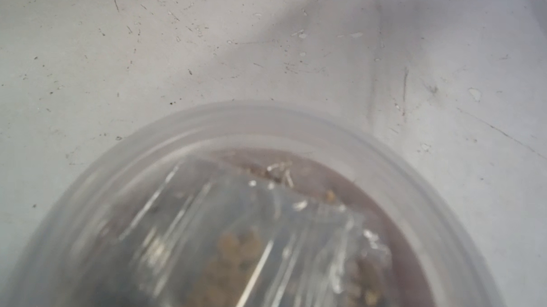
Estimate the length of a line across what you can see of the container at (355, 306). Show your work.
True size ≈ 15.9 cm
Edges: (29, 243), (471, 243)
Size in pixels = 471 − 29 = 442 px
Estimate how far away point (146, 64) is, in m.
0.17
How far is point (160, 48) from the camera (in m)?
0.18
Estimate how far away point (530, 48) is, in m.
0.20
